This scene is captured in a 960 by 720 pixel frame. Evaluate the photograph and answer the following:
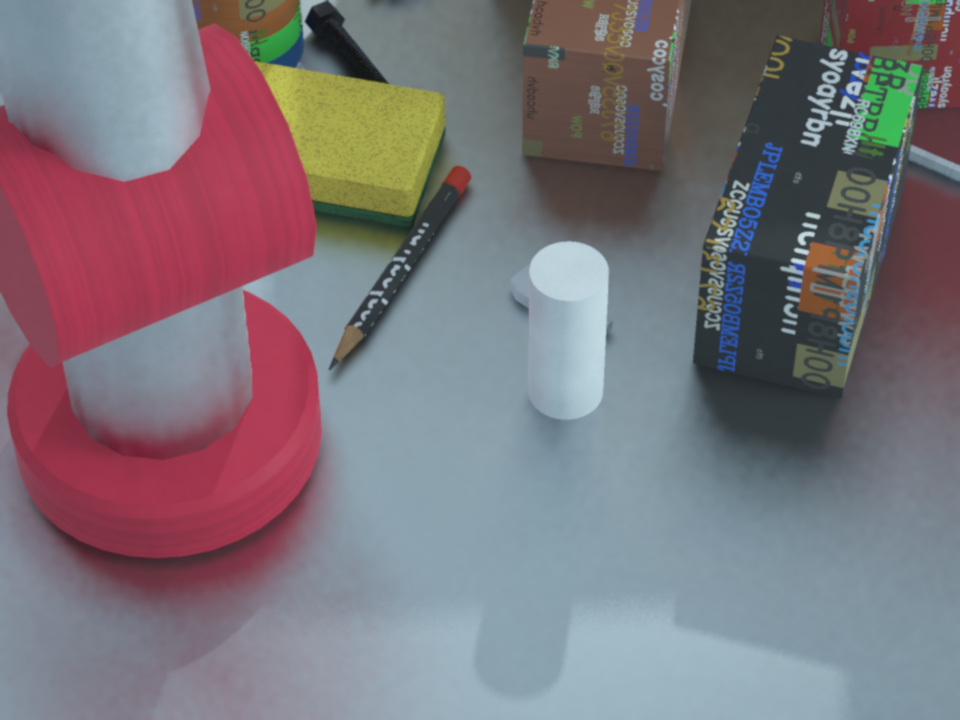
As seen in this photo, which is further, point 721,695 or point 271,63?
point 271,63

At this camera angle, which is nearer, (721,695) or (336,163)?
(721,695)

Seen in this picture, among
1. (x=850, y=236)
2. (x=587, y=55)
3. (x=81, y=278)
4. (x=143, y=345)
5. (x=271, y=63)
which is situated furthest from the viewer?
(x=271, y=63)

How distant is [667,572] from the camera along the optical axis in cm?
109.8

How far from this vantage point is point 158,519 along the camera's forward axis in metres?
1.079

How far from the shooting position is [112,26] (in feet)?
3.073

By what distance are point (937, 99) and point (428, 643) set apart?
38.4cm

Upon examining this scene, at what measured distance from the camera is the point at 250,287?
47.19 inches

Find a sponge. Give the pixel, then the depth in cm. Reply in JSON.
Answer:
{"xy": [361, 141], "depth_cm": 121.9}

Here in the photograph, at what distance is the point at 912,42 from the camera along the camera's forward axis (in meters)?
1.234

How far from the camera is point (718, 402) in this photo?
3.790ft

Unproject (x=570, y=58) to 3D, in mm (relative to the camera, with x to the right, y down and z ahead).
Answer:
(41, -135, 1196)

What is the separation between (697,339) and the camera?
115.5 cm

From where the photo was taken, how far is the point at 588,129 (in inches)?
48.39

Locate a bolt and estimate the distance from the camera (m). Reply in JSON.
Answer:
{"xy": [341, 40], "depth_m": 1.283}

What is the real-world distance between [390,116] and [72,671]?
12.23 inches

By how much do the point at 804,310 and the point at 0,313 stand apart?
1.171 ft

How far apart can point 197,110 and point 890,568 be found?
346mm

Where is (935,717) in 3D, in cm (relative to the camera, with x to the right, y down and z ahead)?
(18.0, 14.1, 105.3)
